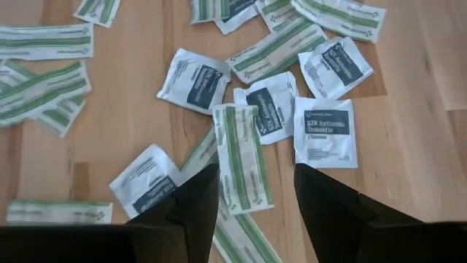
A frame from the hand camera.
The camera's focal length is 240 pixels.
If the white packet at 198,75 and the green-and-white bandage strip at 36,43 are sorted by x with reverse=True, which ends up last, the white packet at 198,75 or the green-and-white bandage strip at 36,43?
Answer: the green-and-white bandage strip
On which side should I place a label so it sits over the green-and-white bandage strip at 36,43, left or right?
Answer: left
